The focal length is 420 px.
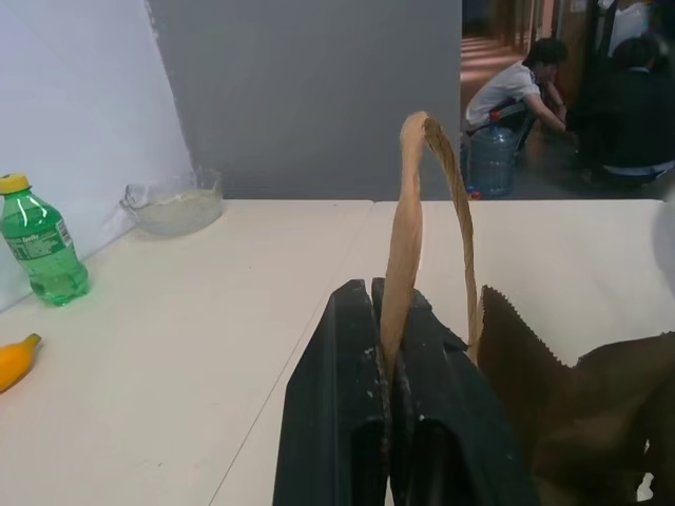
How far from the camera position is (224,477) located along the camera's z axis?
281 millimetres

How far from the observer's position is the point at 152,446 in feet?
1.021

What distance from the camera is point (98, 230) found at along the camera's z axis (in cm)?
64.4

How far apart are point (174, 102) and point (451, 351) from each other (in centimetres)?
82.8

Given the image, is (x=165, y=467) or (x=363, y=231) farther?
(x=363, y=231)

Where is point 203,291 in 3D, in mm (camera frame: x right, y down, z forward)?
(-164, 44, 500)

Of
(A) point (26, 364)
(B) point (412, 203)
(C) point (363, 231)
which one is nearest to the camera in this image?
(B) point (412, 203)

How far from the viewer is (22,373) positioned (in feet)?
1.322

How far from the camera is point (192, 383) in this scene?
1.198ft

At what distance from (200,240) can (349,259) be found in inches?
9.85

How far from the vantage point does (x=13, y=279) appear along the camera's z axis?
1.733ft

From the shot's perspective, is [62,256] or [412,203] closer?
[412,203]

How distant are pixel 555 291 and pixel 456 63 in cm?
43.2

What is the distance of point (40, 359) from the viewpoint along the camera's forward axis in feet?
1.393

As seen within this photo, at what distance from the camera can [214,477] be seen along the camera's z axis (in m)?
0.282

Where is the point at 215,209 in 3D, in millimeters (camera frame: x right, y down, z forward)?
(-203, -76, 684)

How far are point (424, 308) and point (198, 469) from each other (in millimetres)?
281
